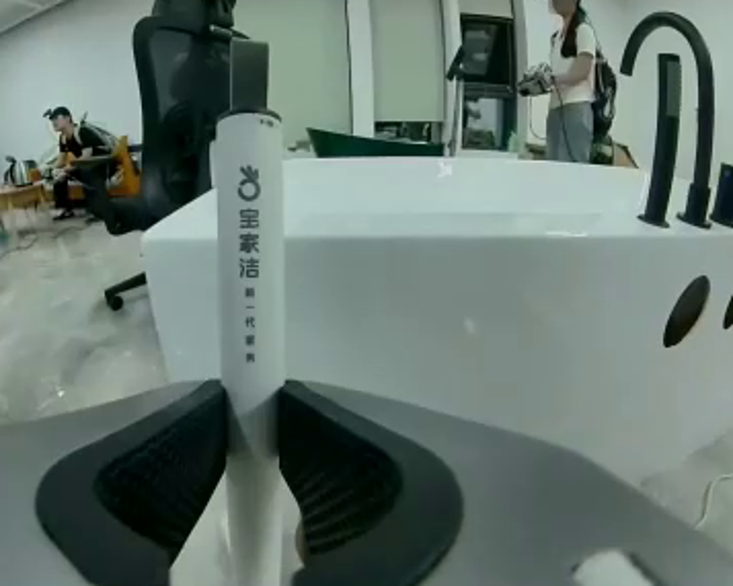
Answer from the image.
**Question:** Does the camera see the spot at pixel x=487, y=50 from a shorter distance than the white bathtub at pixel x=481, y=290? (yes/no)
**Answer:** no

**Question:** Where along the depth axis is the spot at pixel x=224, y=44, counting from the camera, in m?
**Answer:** I'd say 0.655m.

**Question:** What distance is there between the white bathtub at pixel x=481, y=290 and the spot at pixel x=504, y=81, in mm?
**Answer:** Somewhere around 3637mm.

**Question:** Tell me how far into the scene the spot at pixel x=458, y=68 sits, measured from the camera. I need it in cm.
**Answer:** Approximately 144.7cm.

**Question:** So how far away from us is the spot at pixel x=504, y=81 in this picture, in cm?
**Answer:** About 286.6cm.

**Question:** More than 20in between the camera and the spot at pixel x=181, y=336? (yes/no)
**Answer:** no

